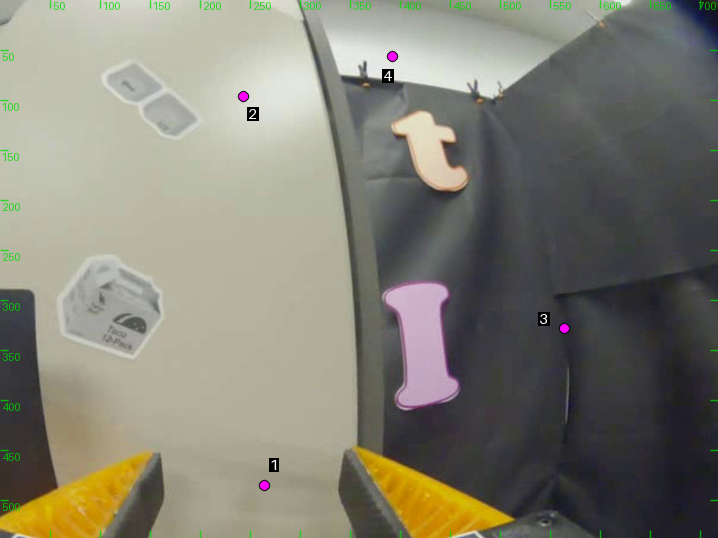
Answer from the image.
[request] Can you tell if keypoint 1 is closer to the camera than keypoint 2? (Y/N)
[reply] Y
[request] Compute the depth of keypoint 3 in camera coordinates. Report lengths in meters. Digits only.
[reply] 0.941
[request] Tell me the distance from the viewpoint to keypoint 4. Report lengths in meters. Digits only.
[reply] 1.144
